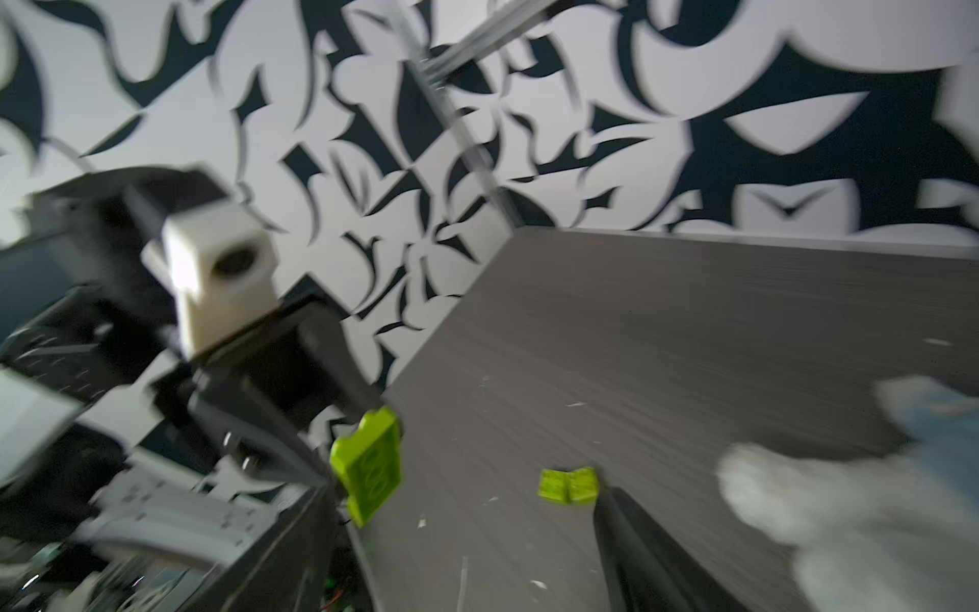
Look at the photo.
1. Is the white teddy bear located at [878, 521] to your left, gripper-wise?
No.
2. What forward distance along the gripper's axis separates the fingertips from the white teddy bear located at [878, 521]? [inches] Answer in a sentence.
Looking down the gripper's axis, the fingertips are behind the white teddy bear located at [878, 521] by 3.8 inches.
